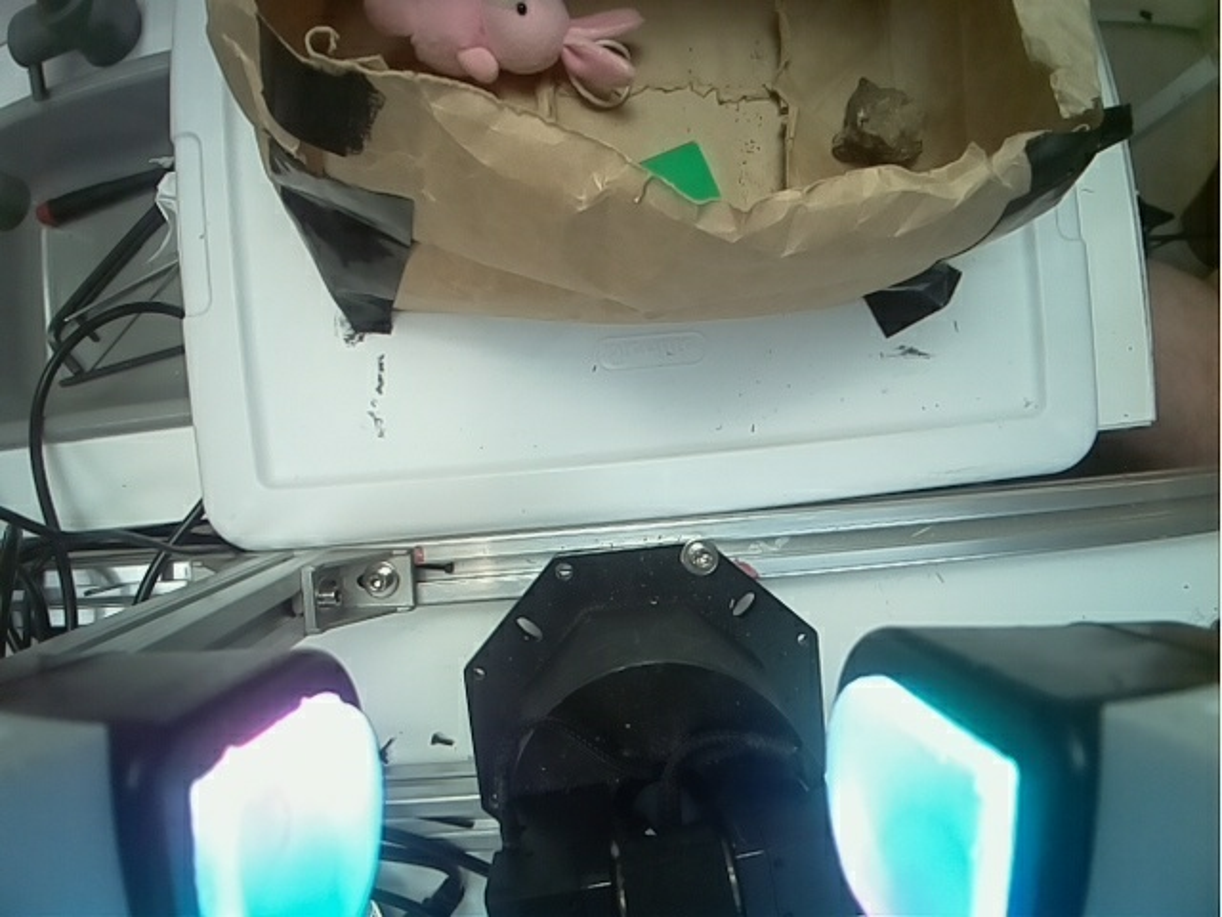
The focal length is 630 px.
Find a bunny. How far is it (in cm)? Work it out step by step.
Position in the image: (499, 33)
Edge pixels: (382, 33), (626, 50)
Size in pixels = sqrt((626 - 382)^2 + (50 - 33)^2) = 245 px
Actual size ≈ 10.5 cm
Depth = focal length * actual size / size in pixels = 630 * 10.5 / 245 = 27.0 cm
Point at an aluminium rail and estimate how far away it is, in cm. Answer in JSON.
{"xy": [501, 568], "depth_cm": 30.1}
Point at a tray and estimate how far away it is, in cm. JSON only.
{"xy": [631, 411], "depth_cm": 28.7}
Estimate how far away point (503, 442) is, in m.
0.29
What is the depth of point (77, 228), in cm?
34.6
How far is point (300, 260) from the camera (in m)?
0.29
